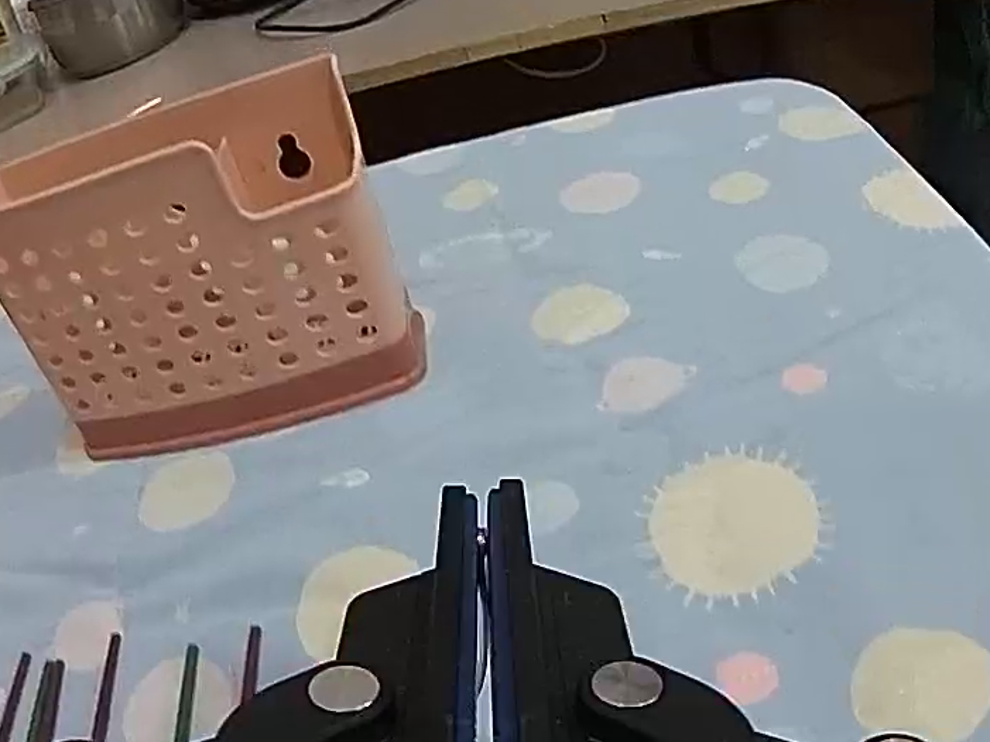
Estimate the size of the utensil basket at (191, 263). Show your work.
True size ~ 16.1 cm
Edge pixels: (136, 116), (241, 436)
Size in pixels = sqrt((241 - 136)**2 + (436 - 116)**2) = 337 px
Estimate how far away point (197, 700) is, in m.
0.29
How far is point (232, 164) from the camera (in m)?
0.40
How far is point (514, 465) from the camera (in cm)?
35.0
